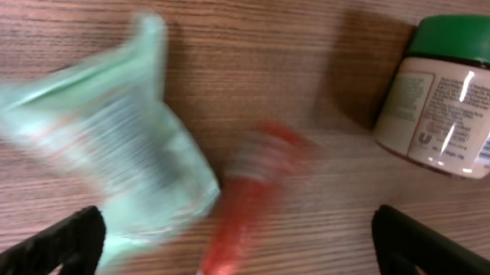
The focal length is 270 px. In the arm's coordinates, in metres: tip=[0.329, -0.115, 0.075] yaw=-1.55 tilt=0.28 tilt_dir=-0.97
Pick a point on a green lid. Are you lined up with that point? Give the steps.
Green lid: pixel (467, 37)
Going straight down, the gripper lands at: (207, 137)
Offset right in the image: about 0.131 m
Offset up in the image: about 0.063 m
Image right, in the arm's axes = (cos(yaw), sin(yaw)) = (cos(-1.55), sin(-1.55)) = (0.021, -1.000)
Image up, in the arm's axes = (-sin(yaw), cos(yaw)) = (1.000, 0.021)
Move = offset right * image right + offset up * image up = 0.131 * (0.021, -1.000) + 0.063 * (1.000, 0.021) = (0.066, -0.130) m
Goal = tip + move = (0.329, -0.115) + (0.066, -0.130) = (0.395, -0.245) m
Distance to move = sqrt(0.066^2 + (-0.130)^2) = 0.146 m
Lined up (within 0.02 m)? 0.146 >= 0.02, so no
